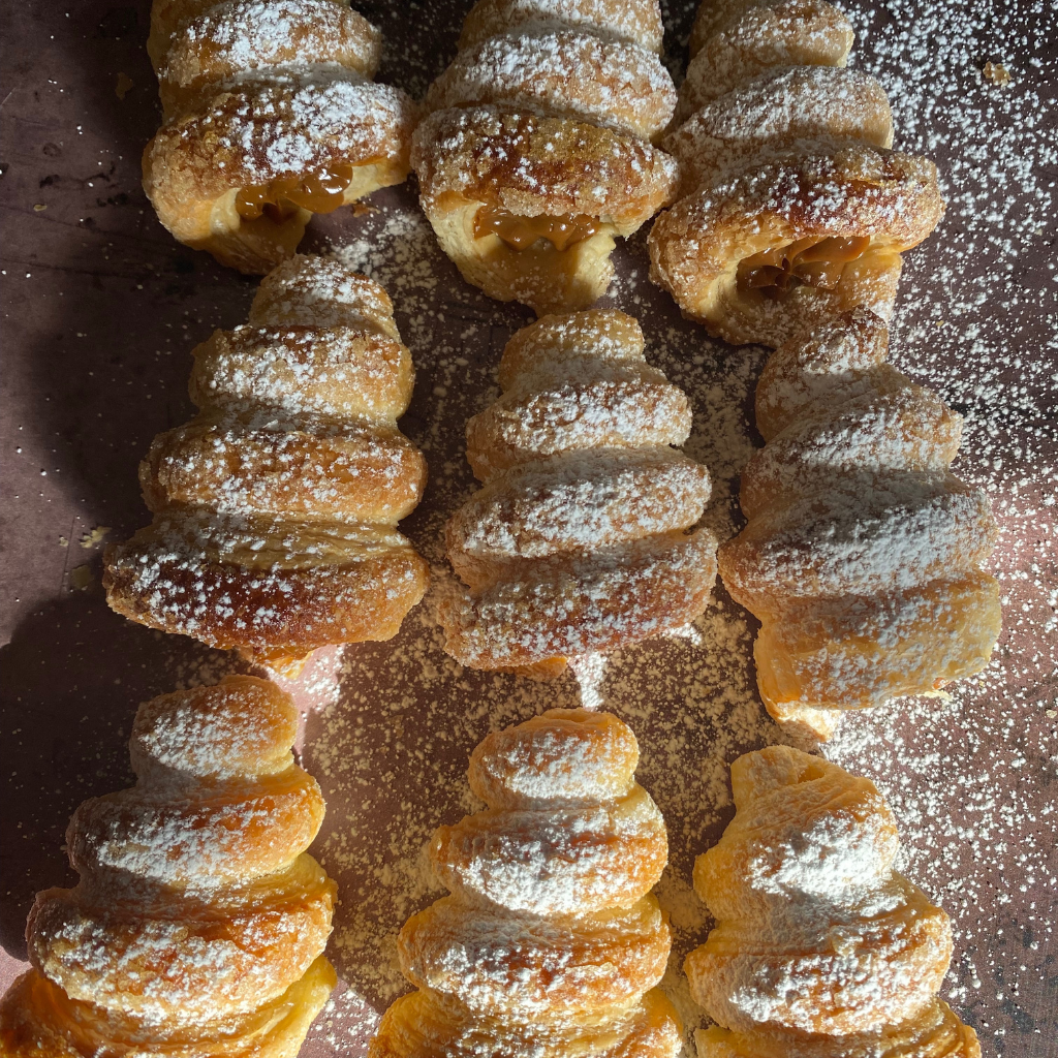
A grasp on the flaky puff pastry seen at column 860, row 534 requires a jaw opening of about 6 cm.
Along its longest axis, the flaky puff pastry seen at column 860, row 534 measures 9 cm.
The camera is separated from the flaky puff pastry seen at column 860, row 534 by 21 cm.
